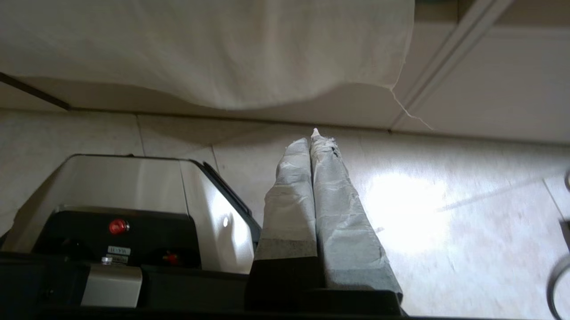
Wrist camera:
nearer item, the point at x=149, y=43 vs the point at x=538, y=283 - The point at x=149, y=43.
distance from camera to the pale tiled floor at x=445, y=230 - 648 mm.
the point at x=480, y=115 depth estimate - 471 mm.
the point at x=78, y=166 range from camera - 503 mm.
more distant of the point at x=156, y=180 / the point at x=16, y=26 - The point at x=156, y=180.
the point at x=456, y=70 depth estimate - 351 mm.
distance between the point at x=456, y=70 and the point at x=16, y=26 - 542 mm.
